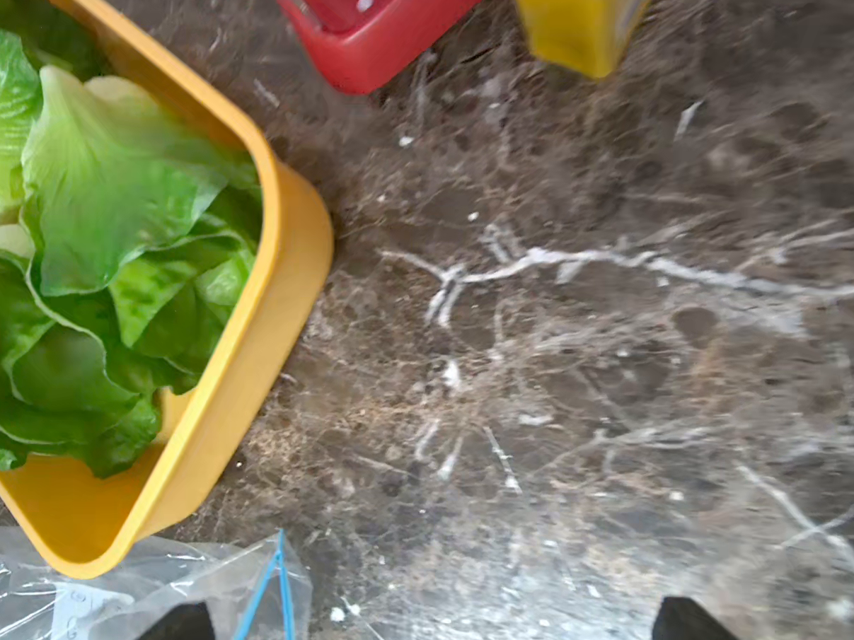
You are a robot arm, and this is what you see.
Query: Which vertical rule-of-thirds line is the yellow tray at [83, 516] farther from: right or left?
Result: right
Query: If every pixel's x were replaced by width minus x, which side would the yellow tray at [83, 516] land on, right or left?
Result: right
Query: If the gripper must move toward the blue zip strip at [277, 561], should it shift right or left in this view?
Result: left
